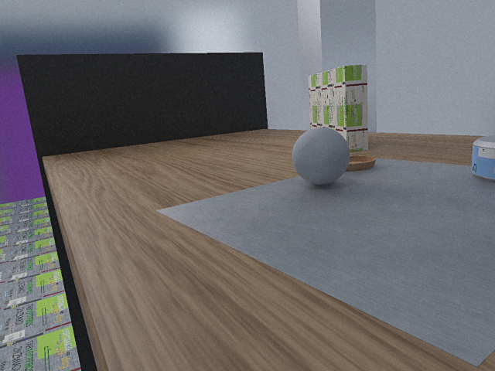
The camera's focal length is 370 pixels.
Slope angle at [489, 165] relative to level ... 90 degrees
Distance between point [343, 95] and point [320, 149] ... 25.0 cm
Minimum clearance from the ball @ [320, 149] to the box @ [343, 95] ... 18.5 cm
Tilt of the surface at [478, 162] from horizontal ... 90 degrees
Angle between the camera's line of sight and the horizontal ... 12 degrees
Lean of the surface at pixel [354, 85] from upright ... 0 degrees
